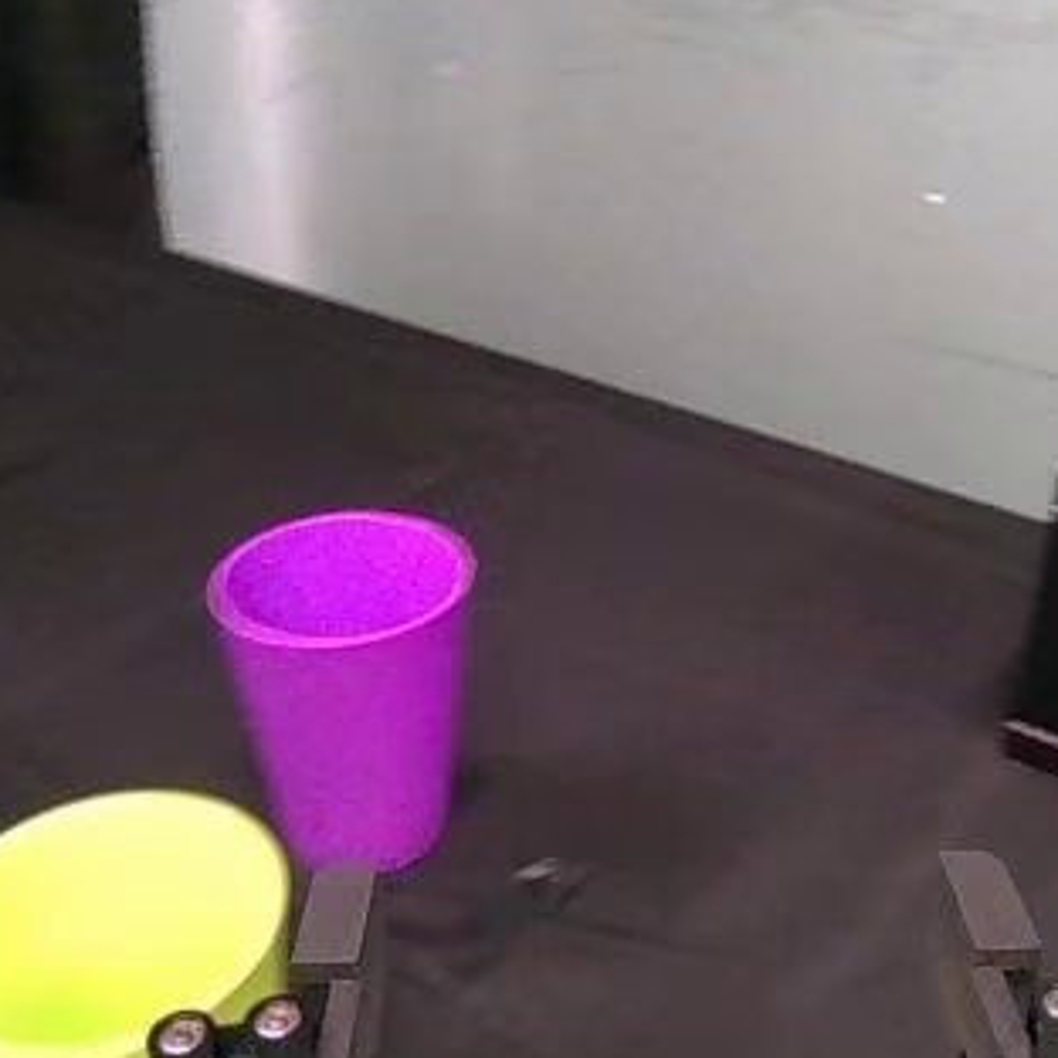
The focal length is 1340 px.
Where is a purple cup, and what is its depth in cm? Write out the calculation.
Pixel: (337, 608)
Edge pixels: (310, 863), (349, 512)
Span in the image = sqrt((349 - 310)**2 + (863 - 512)**2) = 353 px
Actual span ~ 9.4 cm
Distance from the camera = focal length * actual span / span in the image = 1340 * 9.4 / 353 = 35.7 cm
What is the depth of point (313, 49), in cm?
107.6
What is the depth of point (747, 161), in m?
0.854
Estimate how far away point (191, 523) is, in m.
0.526
